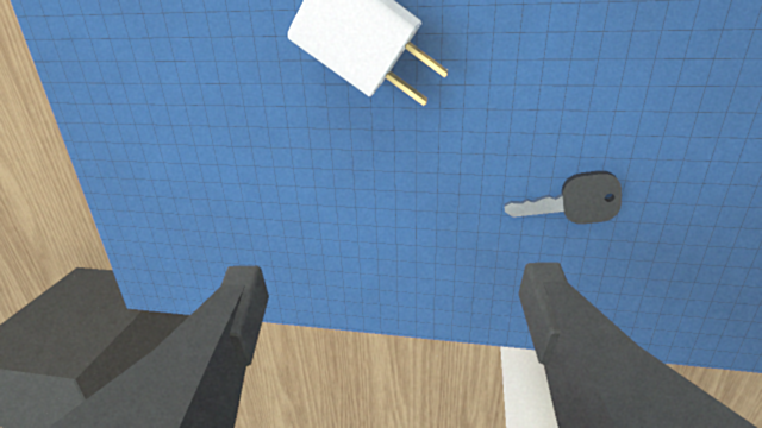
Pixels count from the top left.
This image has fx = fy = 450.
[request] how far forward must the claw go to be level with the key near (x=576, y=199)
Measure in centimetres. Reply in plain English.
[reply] 7.5 cm ahead.
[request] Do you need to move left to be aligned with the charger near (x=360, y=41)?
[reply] Yes
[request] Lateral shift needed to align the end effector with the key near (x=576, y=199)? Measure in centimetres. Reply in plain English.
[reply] 7.8 cm right, roughly.
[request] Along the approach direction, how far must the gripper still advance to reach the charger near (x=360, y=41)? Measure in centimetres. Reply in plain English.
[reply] Approx. 7.8 cm.
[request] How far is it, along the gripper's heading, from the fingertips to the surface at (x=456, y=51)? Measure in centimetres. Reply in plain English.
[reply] 9.9 cm more.
